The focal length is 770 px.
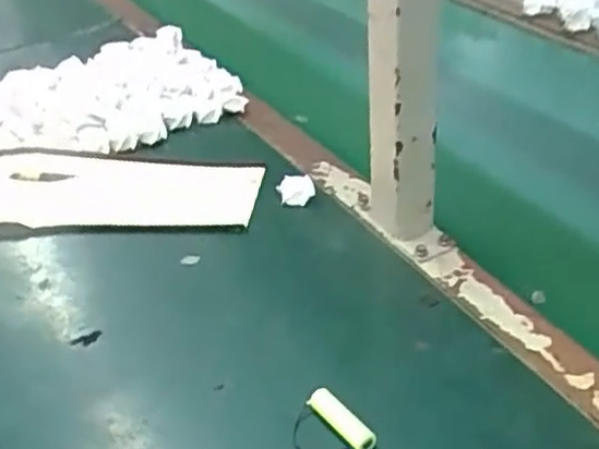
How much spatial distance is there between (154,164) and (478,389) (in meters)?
0.437

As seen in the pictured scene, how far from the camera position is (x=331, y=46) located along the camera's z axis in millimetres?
1054

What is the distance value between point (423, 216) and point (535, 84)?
42.0 centimetres

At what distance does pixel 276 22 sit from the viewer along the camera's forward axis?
3.839 ft

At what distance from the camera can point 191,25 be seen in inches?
54.93

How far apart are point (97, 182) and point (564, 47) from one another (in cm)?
60.4

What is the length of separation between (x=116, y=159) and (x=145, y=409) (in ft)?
1.144

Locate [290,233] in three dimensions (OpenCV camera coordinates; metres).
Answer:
(-0.008, 0.008, 0.683)

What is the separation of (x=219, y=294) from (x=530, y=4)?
63.3 cm

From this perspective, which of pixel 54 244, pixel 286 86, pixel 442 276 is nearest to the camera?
pixel 442 276

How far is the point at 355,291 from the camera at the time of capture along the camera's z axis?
1.970 feet

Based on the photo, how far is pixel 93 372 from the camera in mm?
575

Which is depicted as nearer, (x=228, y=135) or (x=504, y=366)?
(x=504, y=366)

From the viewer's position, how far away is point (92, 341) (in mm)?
590

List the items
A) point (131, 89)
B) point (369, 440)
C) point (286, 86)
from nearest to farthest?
point (369, 440), point (131, 89), point (286, 86)

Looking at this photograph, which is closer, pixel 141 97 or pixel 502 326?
pixel 502 326

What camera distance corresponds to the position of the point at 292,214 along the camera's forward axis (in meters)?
0.714

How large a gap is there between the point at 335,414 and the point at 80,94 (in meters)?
0.624

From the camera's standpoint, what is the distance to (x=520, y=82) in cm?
100.2

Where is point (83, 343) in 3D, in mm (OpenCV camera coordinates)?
(-165, 91, 591)

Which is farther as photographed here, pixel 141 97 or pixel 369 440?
pixel 141 97

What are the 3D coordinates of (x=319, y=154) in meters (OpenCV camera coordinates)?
(0.021, -0.073, 0.802)

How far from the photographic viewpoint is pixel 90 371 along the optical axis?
0.576 metres
